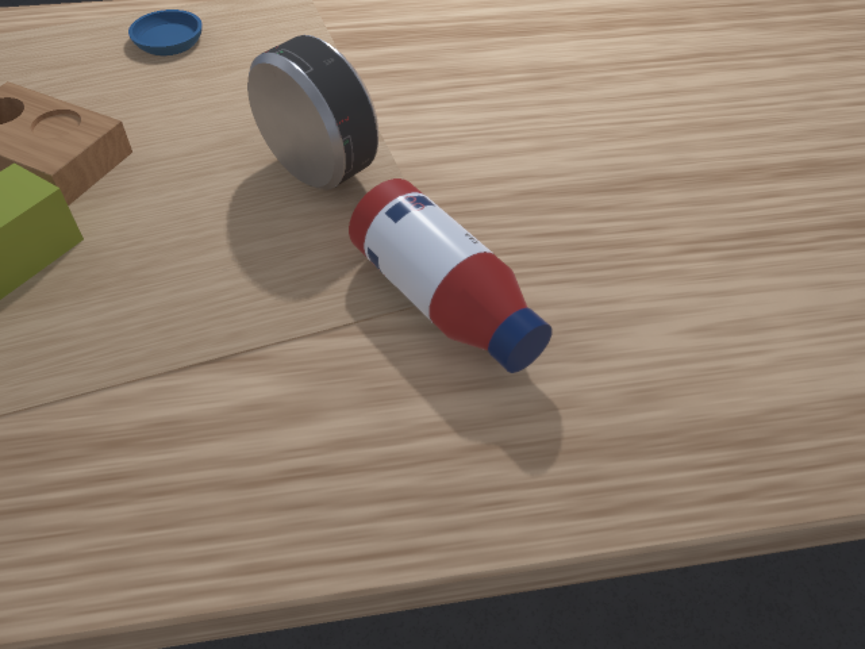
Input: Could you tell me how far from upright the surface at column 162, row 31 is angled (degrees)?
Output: 89
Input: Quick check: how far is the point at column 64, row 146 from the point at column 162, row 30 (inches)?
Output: 6.9
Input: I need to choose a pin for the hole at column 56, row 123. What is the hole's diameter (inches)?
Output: 1.2
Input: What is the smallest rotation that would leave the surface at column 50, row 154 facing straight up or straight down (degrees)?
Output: 0
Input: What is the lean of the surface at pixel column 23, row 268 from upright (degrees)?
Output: 0
